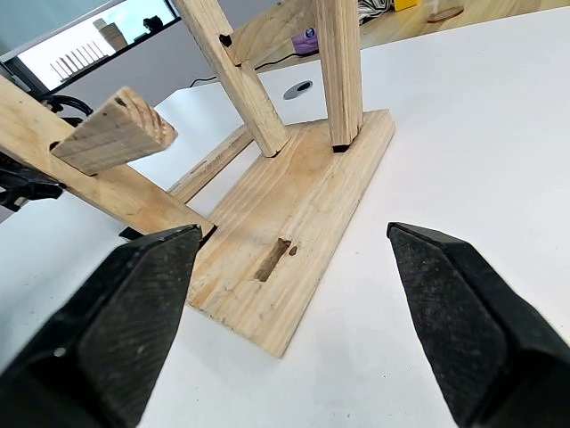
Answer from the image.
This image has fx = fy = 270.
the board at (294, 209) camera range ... 225 millimeters
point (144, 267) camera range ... 66 millimeters
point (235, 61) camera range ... 252 millimeters
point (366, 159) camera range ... 234 millimeters
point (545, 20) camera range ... 289 millimeters
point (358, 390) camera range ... 137 millimeters
